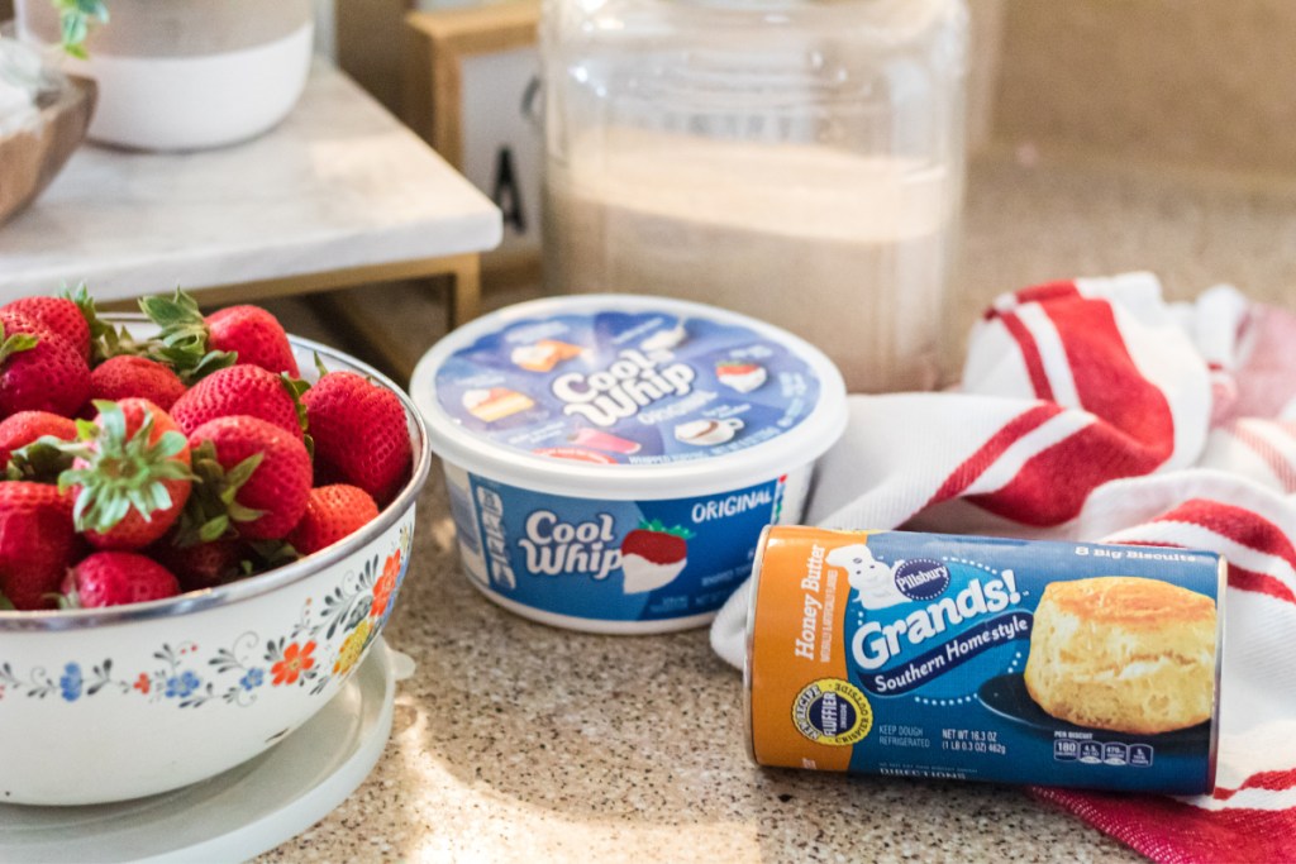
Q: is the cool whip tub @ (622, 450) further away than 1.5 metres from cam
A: No.
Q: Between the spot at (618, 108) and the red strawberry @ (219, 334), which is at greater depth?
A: The spot at (618, 108).
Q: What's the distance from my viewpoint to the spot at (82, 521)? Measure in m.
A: 0.638 metres.
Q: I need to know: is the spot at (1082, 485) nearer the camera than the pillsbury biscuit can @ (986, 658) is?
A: No.
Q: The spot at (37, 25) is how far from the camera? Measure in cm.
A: 89.0 centimetres.
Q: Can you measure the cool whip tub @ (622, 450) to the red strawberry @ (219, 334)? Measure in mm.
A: 142 millimetres.
